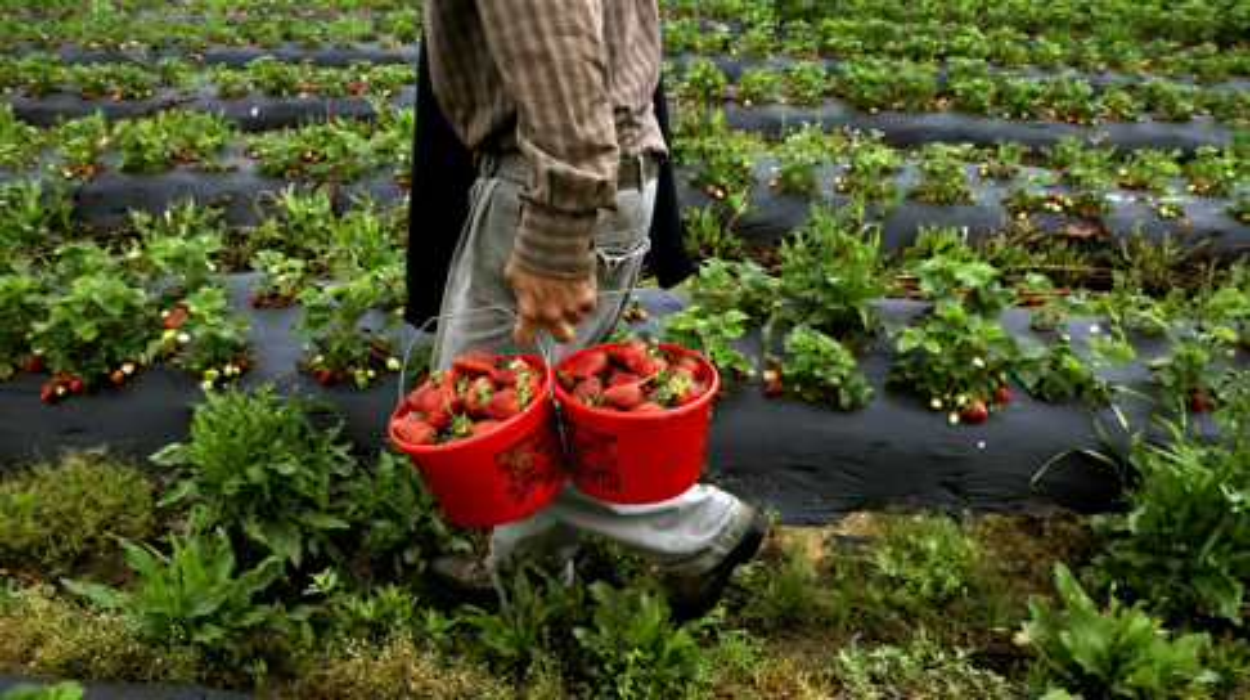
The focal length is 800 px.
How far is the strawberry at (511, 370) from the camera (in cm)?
174.9
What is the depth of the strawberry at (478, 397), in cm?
166.7
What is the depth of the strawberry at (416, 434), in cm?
164.0
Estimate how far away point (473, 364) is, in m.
1.77
